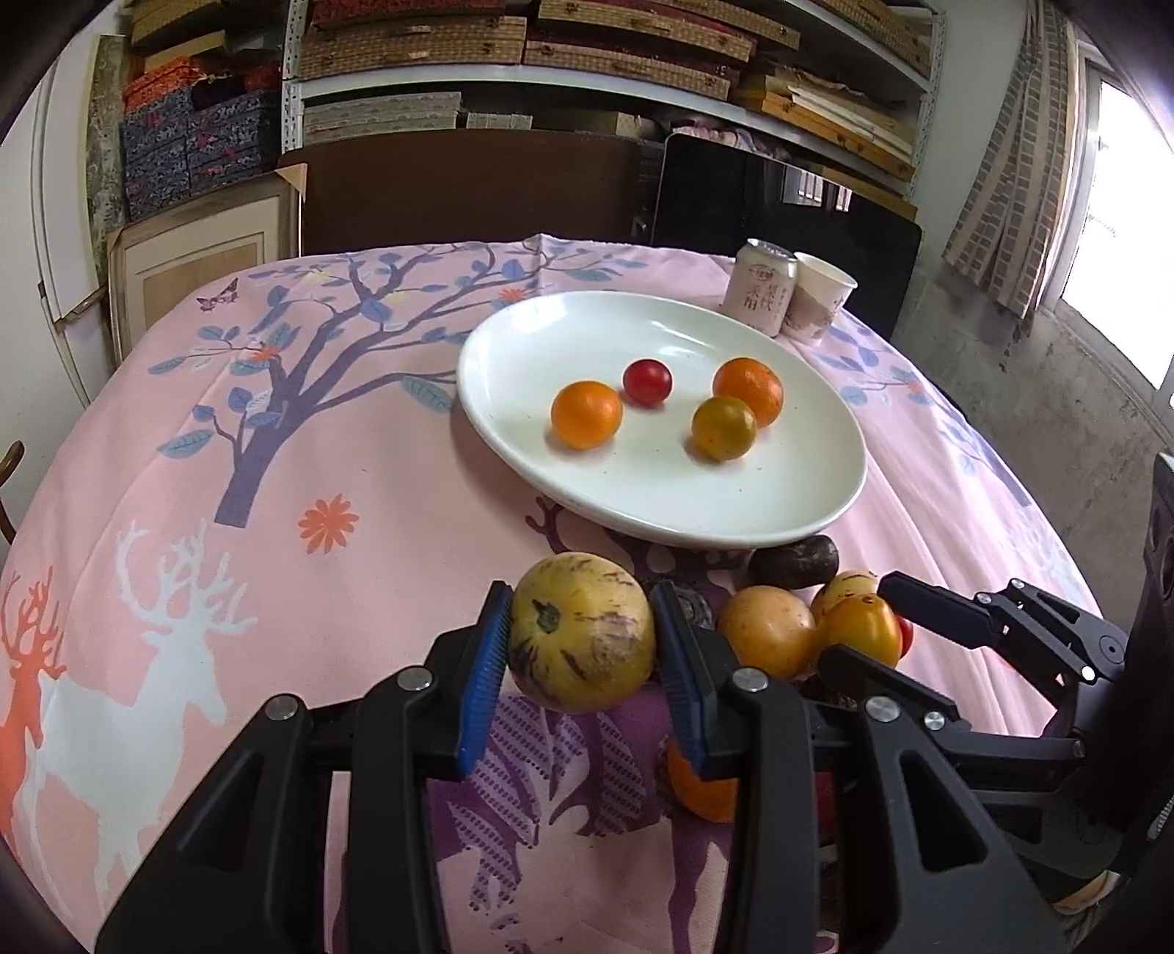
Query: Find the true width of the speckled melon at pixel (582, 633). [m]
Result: 0.04 m
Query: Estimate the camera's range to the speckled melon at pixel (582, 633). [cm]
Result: 10 cm
